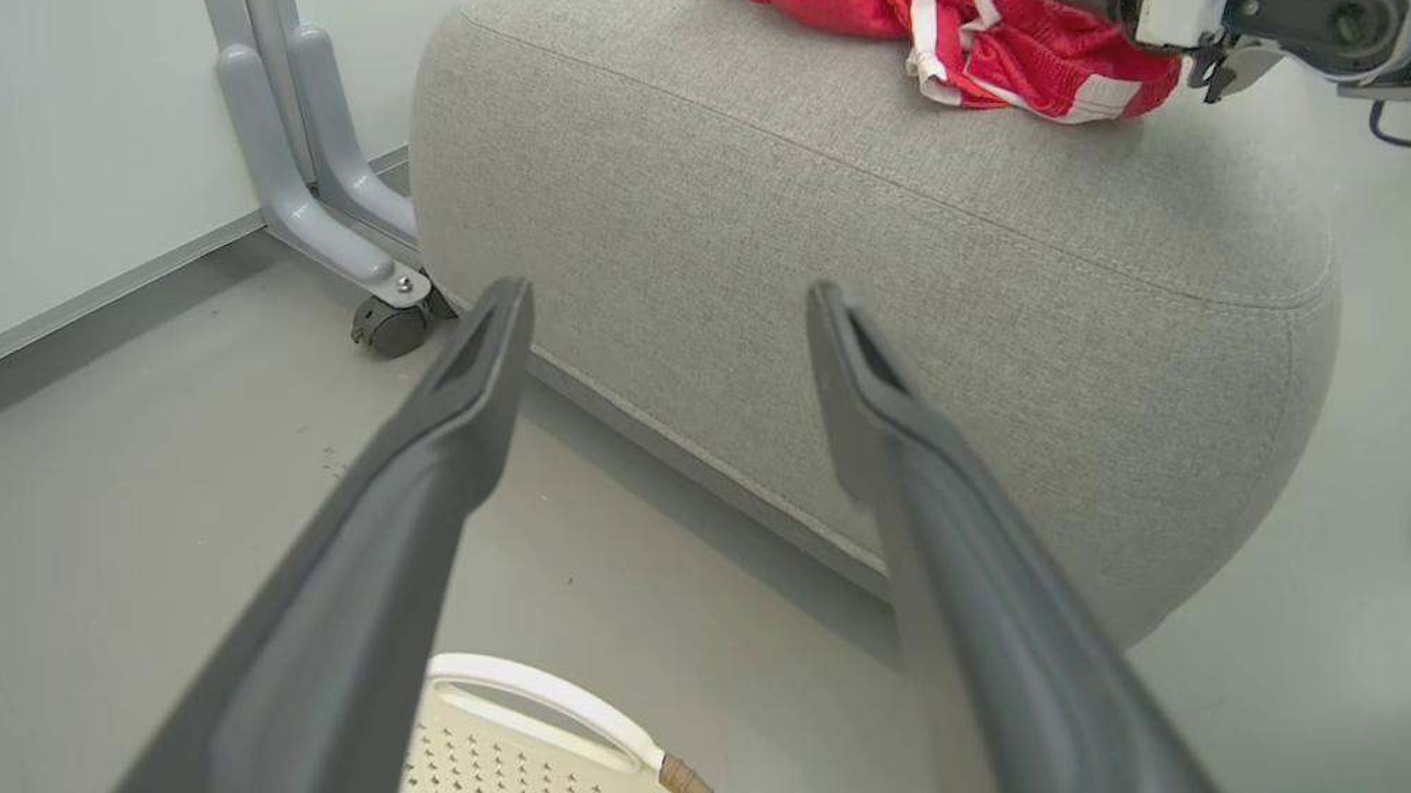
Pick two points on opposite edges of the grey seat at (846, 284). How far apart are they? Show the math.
Actual size ≈ 55.1 cm
Edges: (414, 191), (1326, 388)
Size in pixels = √((1326 − 414)² + (388 − 191)²) = 933 px
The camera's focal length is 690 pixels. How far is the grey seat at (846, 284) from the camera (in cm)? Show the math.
Distance from the camera = focal length × actual size / size in pixels = 690 × 55.1 / 933 = 40.7 cm
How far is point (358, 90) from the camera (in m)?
0.736
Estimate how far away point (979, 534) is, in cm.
7.3
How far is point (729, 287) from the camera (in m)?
0.383
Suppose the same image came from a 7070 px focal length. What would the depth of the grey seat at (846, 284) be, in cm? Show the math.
Distance from the camera = focal length × actual size / size in pixels = 7070 × 55.1 / 933 = 417.5 cm
